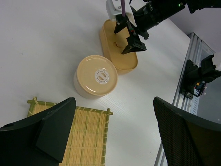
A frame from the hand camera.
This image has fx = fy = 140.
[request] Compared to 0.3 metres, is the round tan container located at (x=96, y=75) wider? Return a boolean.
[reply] False
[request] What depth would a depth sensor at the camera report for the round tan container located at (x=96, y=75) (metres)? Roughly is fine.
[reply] About 0.36 metres.
